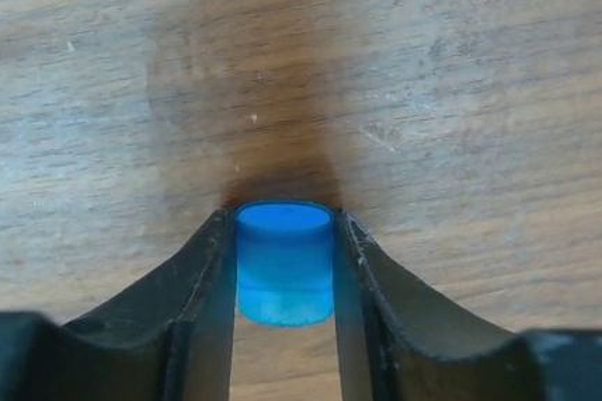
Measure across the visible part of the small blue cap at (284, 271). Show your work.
Physical size ≈ 3.4 cm
Edges: (284, 202), (284, 325)
Apparent size = 325 - 202 = 123 px
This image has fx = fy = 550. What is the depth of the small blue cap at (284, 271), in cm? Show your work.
Distance = focal length · physical size / apparent size = 550 · 3.4 / 123 = 15.2 cm
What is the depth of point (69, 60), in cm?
13.0
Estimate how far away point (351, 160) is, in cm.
14.5
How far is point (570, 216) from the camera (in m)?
0.157
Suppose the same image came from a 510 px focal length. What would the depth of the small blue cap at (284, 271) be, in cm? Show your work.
Distance = focal length · physical size / apparent size = 510 · 3.4 / 123 = 14.1 cm
